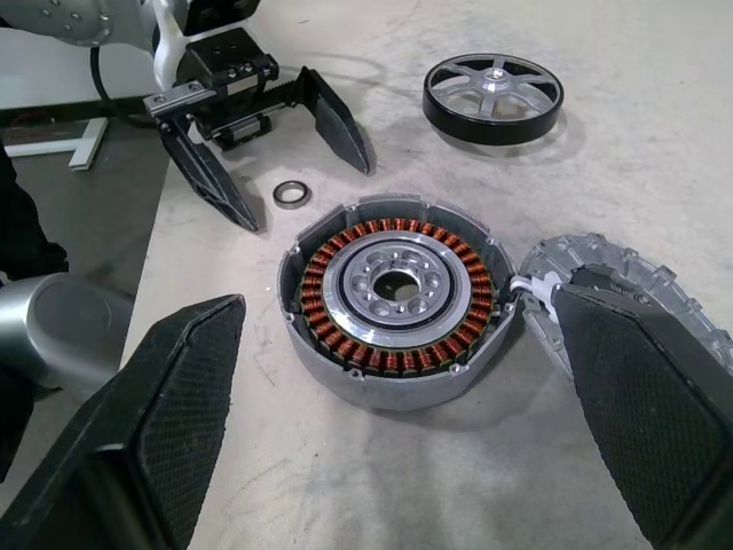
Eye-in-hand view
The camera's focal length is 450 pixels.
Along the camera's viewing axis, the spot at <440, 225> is 21 cm out.
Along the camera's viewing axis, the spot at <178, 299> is 21 cm out.
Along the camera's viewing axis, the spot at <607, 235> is 23 cm out.
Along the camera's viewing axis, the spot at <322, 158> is 28 cm out.
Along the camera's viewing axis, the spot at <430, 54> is 36 cm out.
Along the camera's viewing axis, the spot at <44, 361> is 32 cm out.
